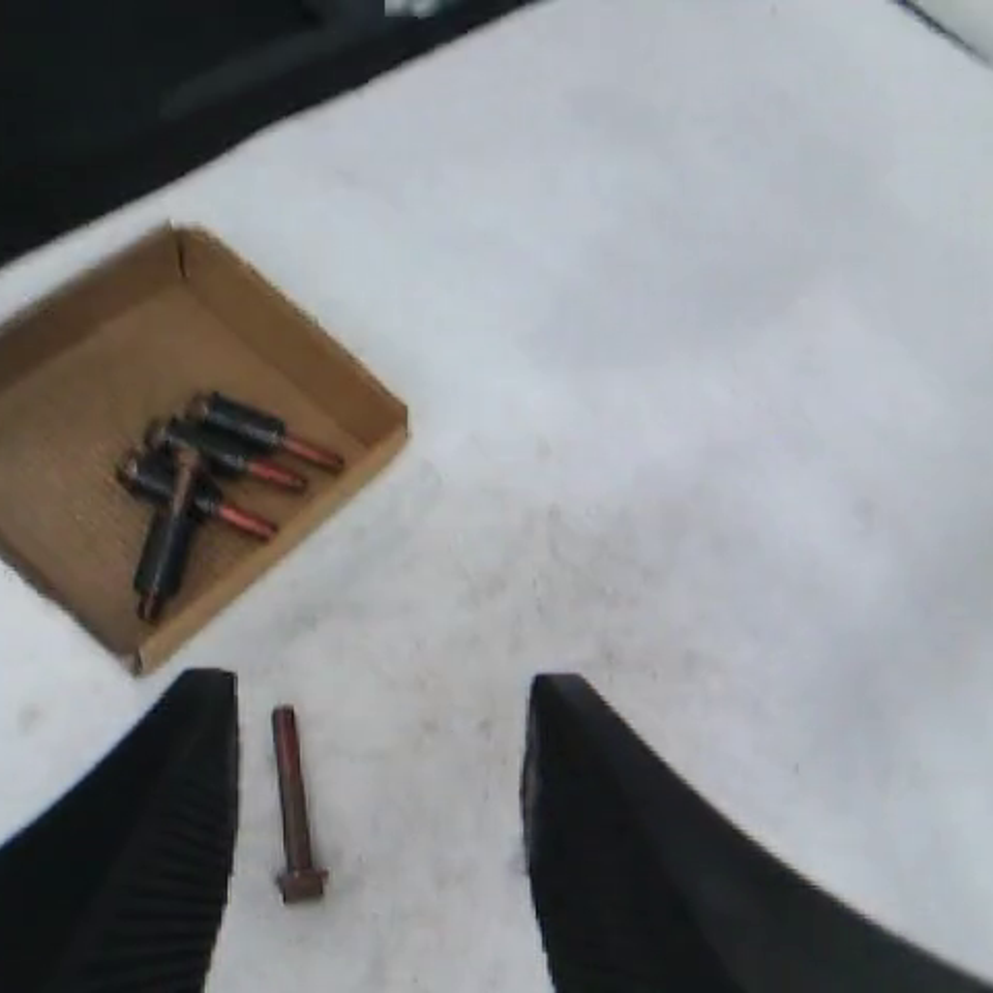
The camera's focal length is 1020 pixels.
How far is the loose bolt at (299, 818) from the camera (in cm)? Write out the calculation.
True size ≈ 6.8 cm
Edge pixels: (297, 718), (302, 900)
Size in the image = √((302 - 297)² + (900 - 718)²) = 182 px
Distance from the camera = focal length · true size / size in the image = 1020 · 6.8 / 182 = 38.1 cm
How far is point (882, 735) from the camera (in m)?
0.450
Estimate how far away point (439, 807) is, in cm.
40.4
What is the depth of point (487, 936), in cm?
38.6
